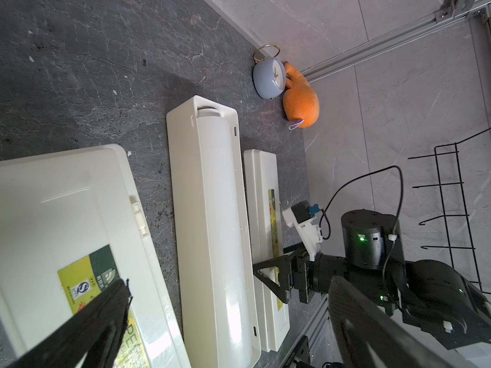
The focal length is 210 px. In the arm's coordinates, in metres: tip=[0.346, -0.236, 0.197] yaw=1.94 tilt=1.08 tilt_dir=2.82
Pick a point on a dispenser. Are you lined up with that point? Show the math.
Dispenser: pixel (46, 216)
Going straight down, the gripper lands at: (134, 272)
Gap right in the image ≈ -0.057 m
Gap up in the image ≈ 0.034 m
Image right, in the arm's axes = (cos(yaw), sin(yaw)) = (cos(1.94), sin(1.94)) = (-0.361, 0.933)
Image up, in the arm's axes = (-sin(yaw), cos(yaw)) = (-0.933, -0.361)
Move = gap right · image right + gap up · image up = -0.057 · (-0.361, 0.933) + 0.034 · (-0.933, -0.361) = (-0.011, -0.065) m
Target = tip + move = (0.346, -0.236) + (-0.011, -0.065) = (0.335, -0.301) m
Length of the move = √((-0.011)² + (-0.065)²) = 0.066 m
Lined up (within 0.02 m)? 0.066 ≥ 0.02, so no
